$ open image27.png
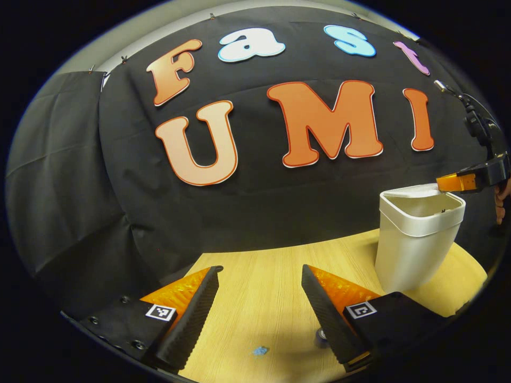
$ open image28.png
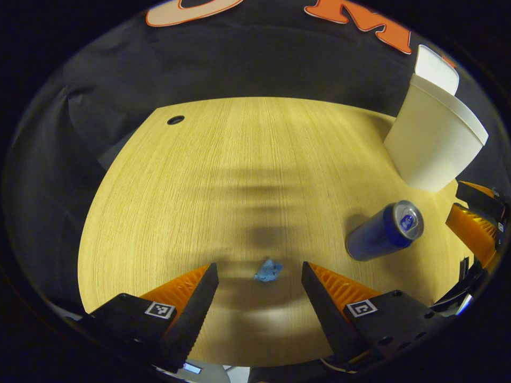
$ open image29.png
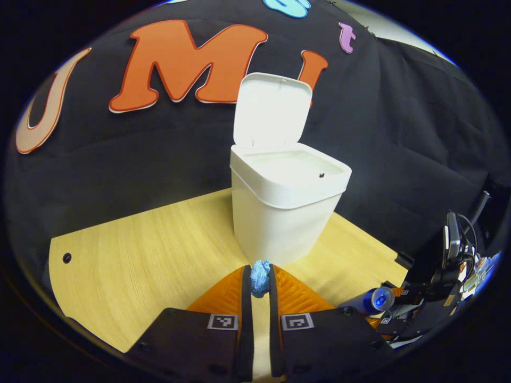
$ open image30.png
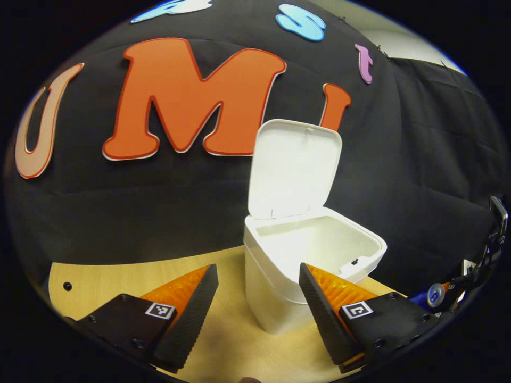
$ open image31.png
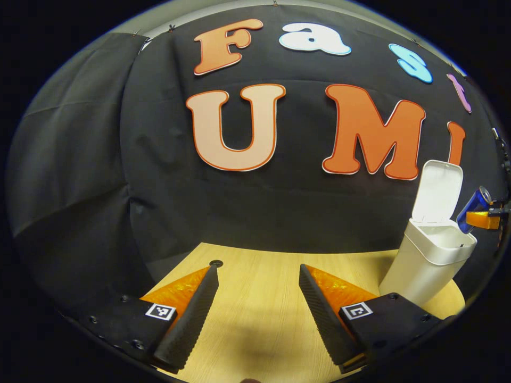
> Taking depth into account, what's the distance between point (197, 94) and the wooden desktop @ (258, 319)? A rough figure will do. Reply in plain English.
approx 75 centimeters
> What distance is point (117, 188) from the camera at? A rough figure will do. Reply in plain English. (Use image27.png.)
Close to 18 centimeters.
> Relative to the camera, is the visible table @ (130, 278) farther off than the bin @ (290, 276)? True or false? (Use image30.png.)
true
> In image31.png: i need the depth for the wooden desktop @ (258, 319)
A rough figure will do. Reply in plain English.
I'd say 31 centimeters.
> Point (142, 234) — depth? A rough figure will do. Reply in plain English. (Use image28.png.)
Somewhere near 18 centimeters.
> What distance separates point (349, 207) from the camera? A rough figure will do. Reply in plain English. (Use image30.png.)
71 centimeters from the camera.
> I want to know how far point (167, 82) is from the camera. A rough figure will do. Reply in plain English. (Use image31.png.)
42 centimeters, roughly.
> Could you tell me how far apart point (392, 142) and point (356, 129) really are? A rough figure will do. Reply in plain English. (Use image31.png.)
Straight line: 13 centimeters.
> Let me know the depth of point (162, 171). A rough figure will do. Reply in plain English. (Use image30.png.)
About 30 centimeters.
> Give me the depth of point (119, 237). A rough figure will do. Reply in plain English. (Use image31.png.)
Roughly 41 centimeters.
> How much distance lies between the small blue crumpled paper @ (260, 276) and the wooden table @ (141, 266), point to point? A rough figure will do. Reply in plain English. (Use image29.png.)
I'd say 37 centimeters.
